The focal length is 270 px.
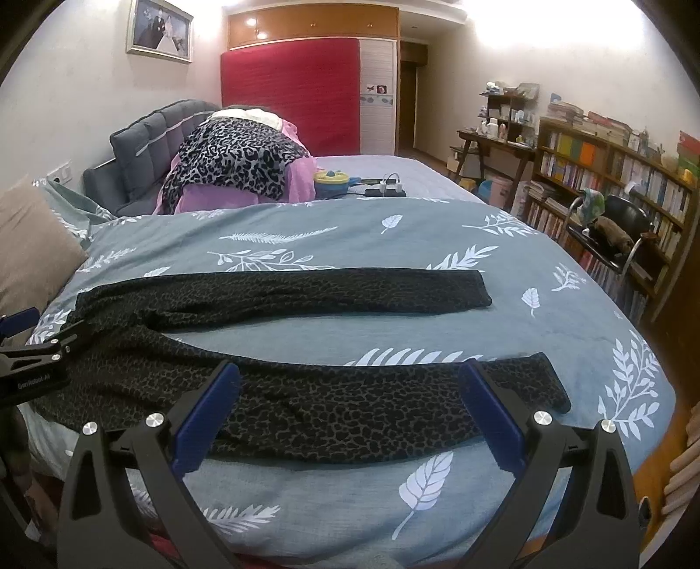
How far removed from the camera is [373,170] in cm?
193.6

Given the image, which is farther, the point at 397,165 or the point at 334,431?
the point at 397,165

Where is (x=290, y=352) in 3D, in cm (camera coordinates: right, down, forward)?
(-8.2, 9.5, 37.7)

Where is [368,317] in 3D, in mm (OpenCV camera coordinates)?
(34, 50, 440)

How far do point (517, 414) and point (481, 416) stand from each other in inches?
0.71

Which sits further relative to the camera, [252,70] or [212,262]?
[252,70]

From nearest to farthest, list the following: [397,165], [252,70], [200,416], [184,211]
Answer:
[200,416]
[184,211]
[397,165]
[252,70]

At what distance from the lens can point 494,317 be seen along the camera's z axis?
425 millimetres

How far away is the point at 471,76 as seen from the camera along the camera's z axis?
2711mm

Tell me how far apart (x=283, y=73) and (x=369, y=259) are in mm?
3304

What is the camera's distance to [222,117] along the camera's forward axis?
1274mm

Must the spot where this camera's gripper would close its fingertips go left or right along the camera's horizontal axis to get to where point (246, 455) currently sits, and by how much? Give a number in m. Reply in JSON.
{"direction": "left", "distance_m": 0.107}

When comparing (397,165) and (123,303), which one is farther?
(397,165)

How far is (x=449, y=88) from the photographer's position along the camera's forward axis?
3.39 meters

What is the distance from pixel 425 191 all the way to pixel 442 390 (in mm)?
1480

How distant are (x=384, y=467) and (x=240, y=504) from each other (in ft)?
0.51

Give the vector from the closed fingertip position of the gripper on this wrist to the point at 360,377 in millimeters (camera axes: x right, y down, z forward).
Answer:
(16, 79, 205)

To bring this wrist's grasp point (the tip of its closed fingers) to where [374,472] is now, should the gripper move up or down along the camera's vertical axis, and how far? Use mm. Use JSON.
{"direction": "down", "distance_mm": 152}

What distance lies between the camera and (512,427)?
6.3cm

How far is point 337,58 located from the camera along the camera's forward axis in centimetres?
242.5

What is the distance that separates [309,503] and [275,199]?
108.3cm

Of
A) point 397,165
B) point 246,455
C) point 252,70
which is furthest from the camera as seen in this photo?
point 252,70

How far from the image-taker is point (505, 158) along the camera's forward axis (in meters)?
2.46

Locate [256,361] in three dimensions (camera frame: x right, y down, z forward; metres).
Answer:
(-0.123, 0.101, 0.342)

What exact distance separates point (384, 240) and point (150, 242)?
0.66 meters

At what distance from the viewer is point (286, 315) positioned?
44.2 cm

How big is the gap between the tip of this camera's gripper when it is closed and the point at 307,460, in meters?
0.17
